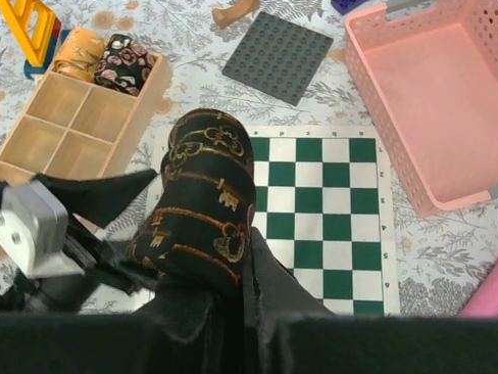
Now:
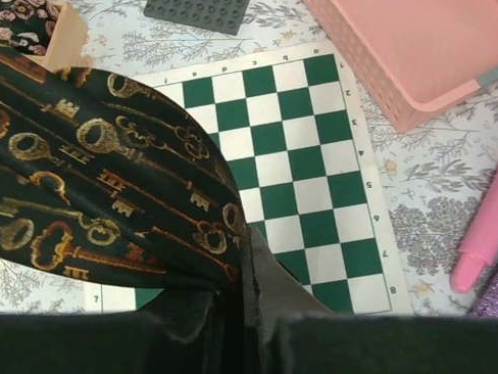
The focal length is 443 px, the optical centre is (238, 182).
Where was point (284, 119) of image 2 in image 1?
[324, 186]
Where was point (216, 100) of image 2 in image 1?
[270, 159]
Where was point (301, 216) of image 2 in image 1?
[325, 270]
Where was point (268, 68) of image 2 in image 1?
[319, 140]
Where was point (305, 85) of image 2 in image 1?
[347, 160]
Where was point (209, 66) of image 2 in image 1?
[269, 129]
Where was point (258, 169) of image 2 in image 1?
[296, 224]
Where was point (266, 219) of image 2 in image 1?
[295, 267]
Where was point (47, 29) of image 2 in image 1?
[143, 74]
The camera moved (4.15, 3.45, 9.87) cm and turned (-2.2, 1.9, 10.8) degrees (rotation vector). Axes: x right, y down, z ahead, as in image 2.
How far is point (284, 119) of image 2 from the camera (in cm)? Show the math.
Match in image 1: (324, 186)
Lens distortion: small
With the camera's turn undone = (324, 186) rotated by (2.2, -1.9, -10.8) degrees = (307, 154)
Disparity in y = 154 − 119 = 35 px
Pixels from centre = 154 − 182 = -28 px
Depth = (focal length × move down − pixels from centre × move ahead) / disparity = (443 × 3.45 − (-28) × 9.87) / 35 = (1528.35 − (-276.36)) / 35 = 1804.71 / 35 = 51.6 cm
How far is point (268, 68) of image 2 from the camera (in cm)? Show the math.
Match in image 1: (319, 140)
Lens distortion: small
With the camera's turn undone = (319, 140) rotated by (2.2, -1.9, -10.8) degrees = (293, 110)
Disparity in y = 110 − 68 = 42 px
Pixels from centre = 110 − 182 = -72 px
Depth = (focal length × move down − pixels from centre × move ahead) / disparity = (443 × 3.45 − (-72) × 9.87) / 42 = (1528.35 − (-710.64)) / 42 = 2238.99 / 42 = 53.3 cm
